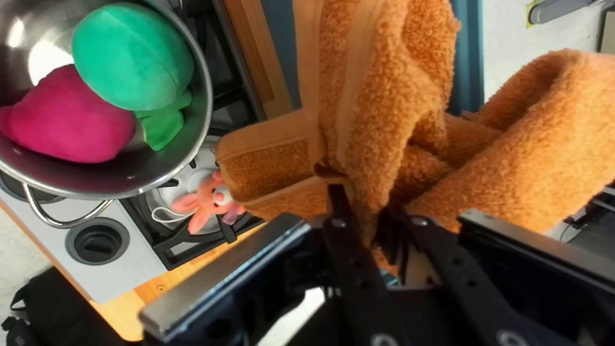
Q: Is the surface at x=101, y=20 farther from the camera than the towel at x=380, y=96?
A: Yes.
Q: Is the surface at x=17, y=13 farther from the camera than the surface at x=104, y=261?
A: No.
Q: Is the surface at x=221, y=58 farther from the camera than the surface at x=202, y=94?
A: Yes.
Q: Is the surface at x=445, y=273 farther from the camera than the surface at x=197, y=116?
A: No.
Q: How far is the towel at x=380, y=96 away from the surface at x=445, y=273? Tell me briefly.
A: From the towel at x=380, y=96 to the surface at x=445, y=273 it is 7.2 centimetres.
